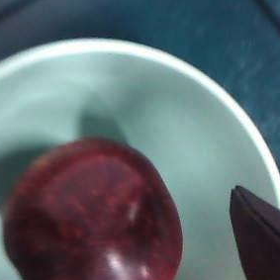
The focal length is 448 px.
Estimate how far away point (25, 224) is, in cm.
13.8
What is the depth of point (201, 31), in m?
0.222
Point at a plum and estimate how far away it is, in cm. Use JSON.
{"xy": [95, 230], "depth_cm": 13.2}
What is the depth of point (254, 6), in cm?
23.1
